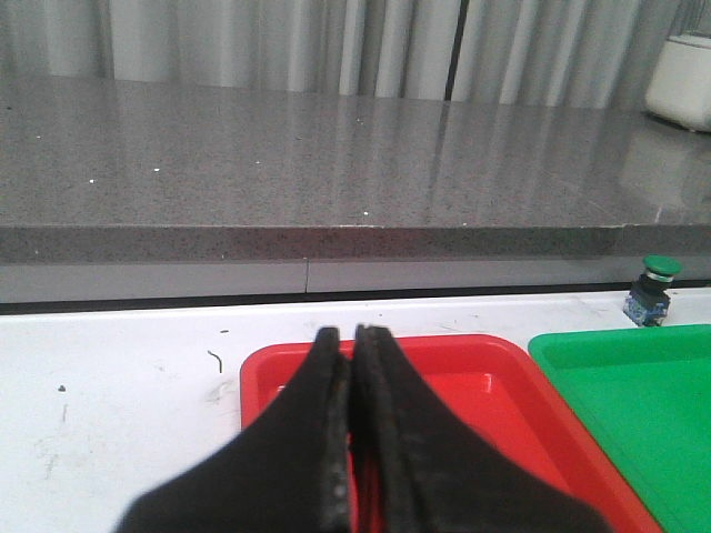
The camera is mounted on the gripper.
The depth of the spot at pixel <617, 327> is 628 mm.
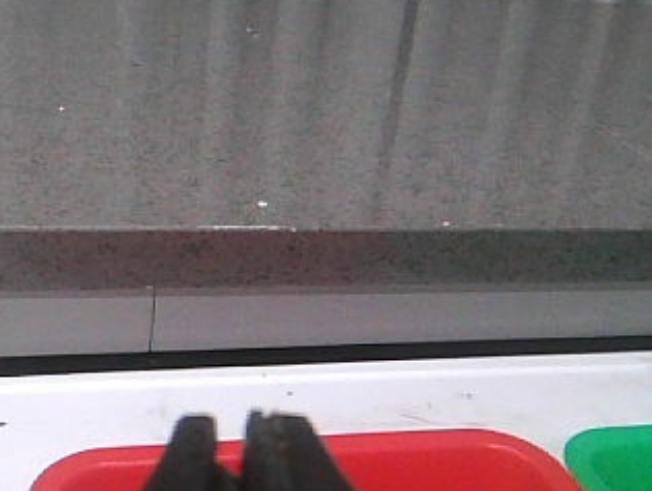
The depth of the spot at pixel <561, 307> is 672 mm.
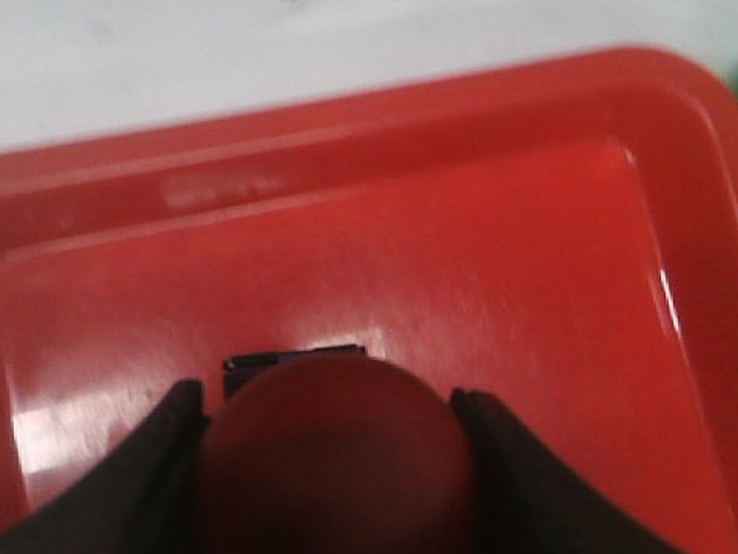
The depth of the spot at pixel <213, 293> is 240 mm.
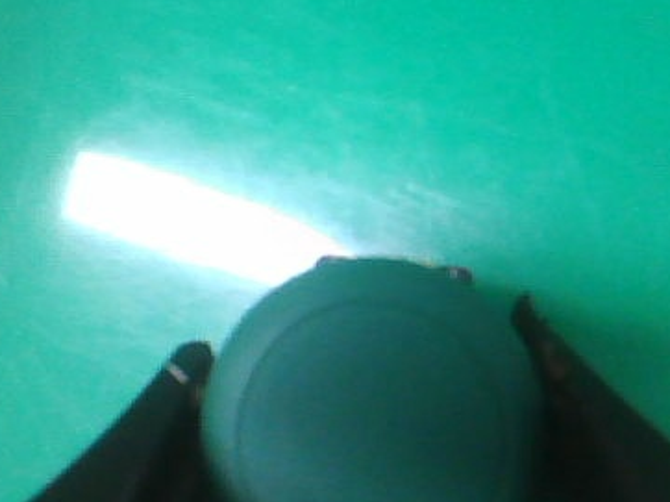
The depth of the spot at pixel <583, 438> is 88 mm.
